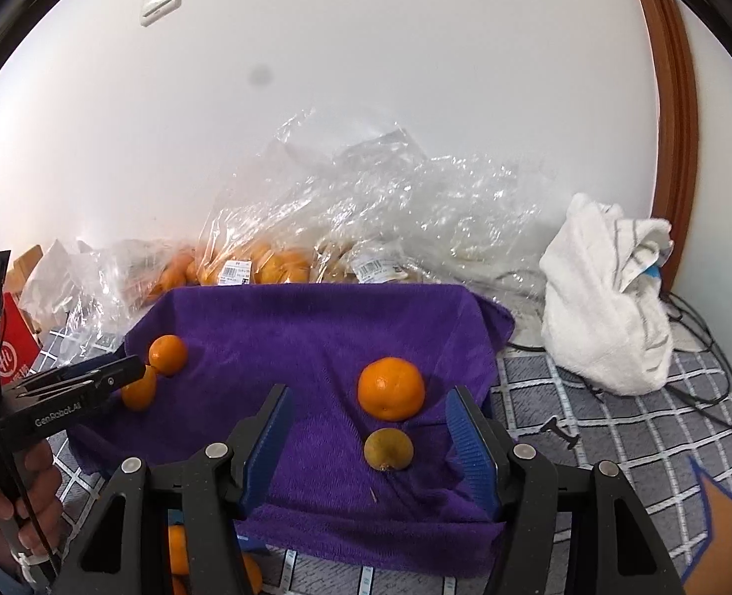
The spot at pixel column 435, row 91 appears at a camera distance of 31.6 cm.
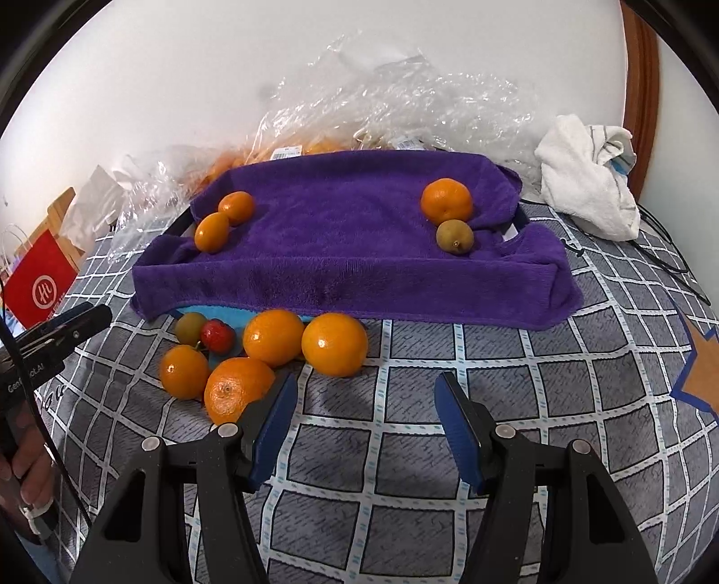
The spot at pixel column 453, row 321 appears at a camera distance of 16.0 cm.
